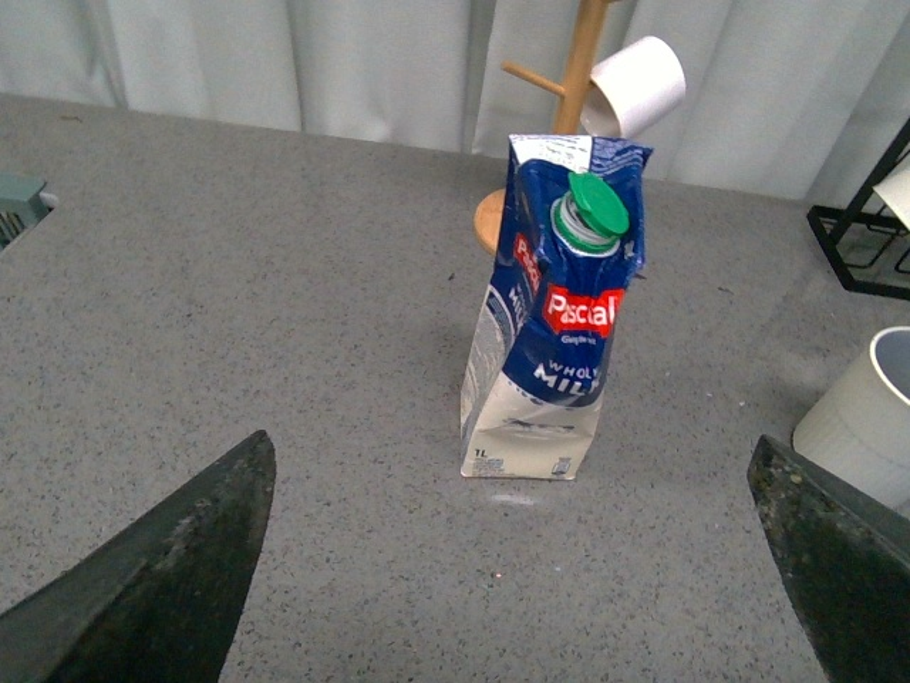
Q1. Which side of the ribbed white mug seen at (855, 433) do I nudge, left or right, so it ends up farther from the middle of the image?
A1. left

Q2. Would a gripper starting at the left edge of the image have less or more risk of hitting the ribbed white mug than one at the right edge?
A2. less

